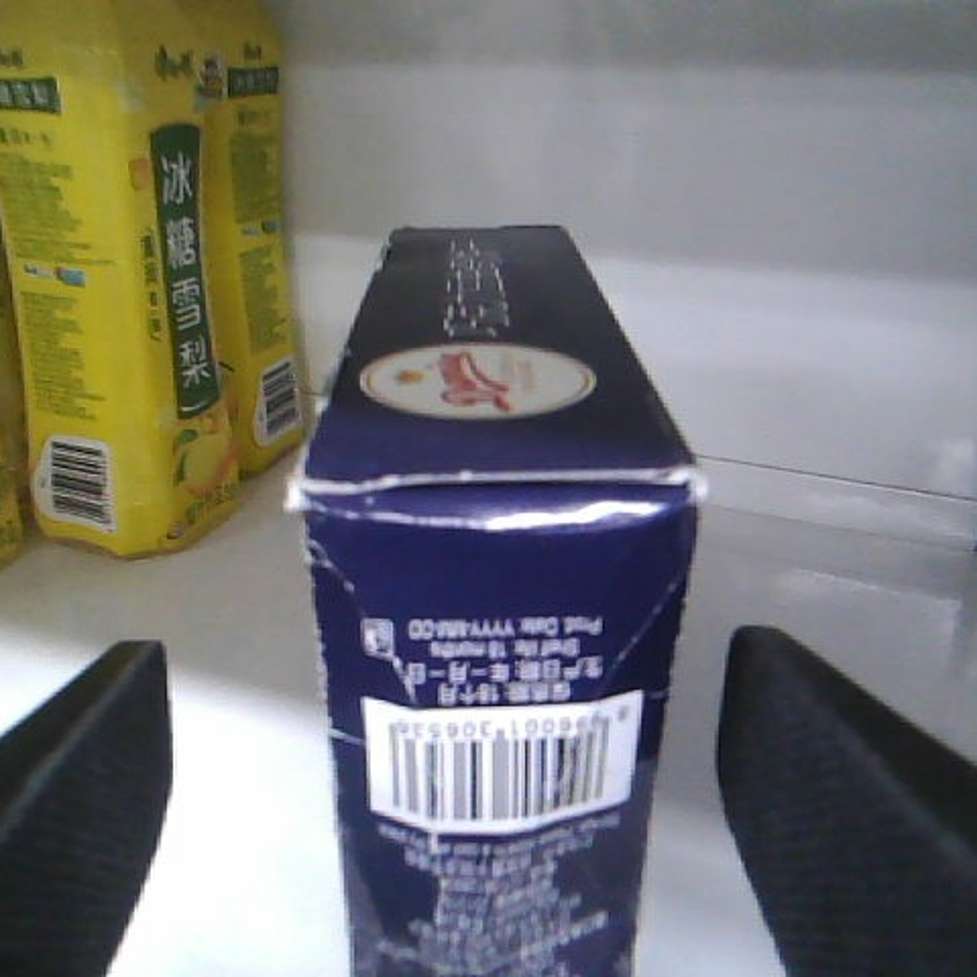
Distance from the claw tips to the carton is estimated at 1.6 centimetres.
